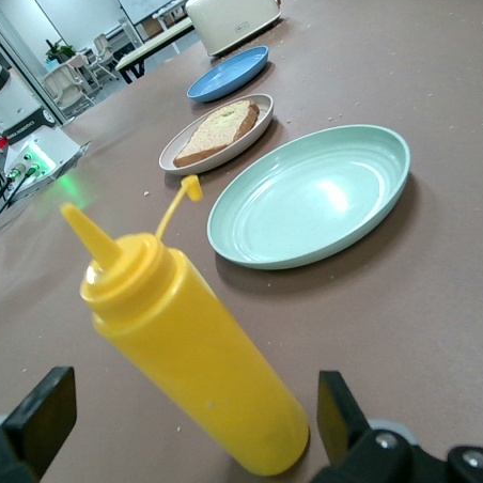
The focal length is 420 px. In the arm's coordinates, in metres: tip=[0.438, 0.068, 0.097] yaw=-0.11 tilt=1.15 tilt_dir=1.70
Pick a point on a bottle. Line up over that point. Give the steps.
Bottle: pixel (187, 358)
Where the gripper would land: below the image
Gap right in the image ~ -0.004 m
Gap up in the image ~ 0.009 m
Image right, in the arm's axes = (cos(yaw), sin(yaw)) = (cos(-0.11), sin(-0.11)) = (0.994, -0.110)
Image up, in the arm's axes = (-sin(yaw), cos(yaw)) = (0.110, 0.994)
Move = gap right * image right + gap up * image up = -0.004 * (0.994, -0.110) + 0.009 * (0.110, 0.994) = (-0.003, 0.009) m
Goal = tip + move = (0.438, 0.068) + (-0.003, 0.009) = (0.435, 0.077) m
Distance to move = sqrt((-0.003)**2 + 0.009**2) = 0.009 m
Already lined up (within 0.02 m)? 0.009 < 0.02, so yes
